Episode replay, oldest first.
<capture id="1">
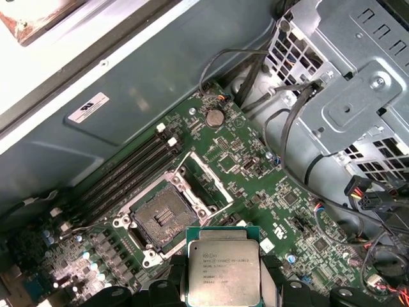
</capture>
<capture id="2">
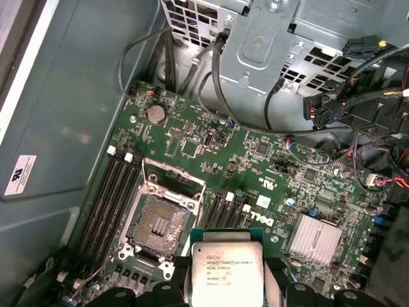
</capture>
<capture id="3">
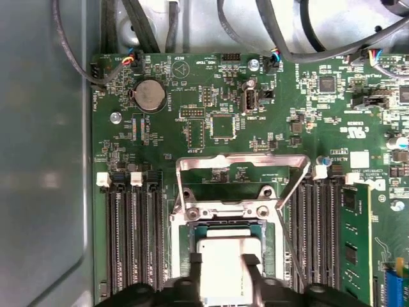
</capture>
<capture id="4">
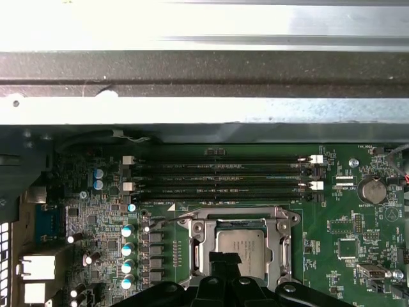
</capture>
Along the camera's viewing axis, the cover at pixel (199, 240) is 207mm out.
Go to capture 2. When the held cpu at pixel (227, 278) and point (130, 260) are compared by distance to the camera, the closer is the held cpu at pixel (227, 278).
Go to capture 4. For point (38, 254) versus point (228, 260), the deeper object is point (38, 254).
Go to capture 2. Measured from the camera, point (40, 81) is 155mm away.
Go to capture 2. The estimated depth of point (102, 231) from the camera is 284mm.
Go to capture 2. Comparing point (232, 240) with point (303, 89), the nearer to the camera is point (232, 240).
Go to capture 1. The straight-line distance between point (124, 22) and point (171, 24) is 28mm.
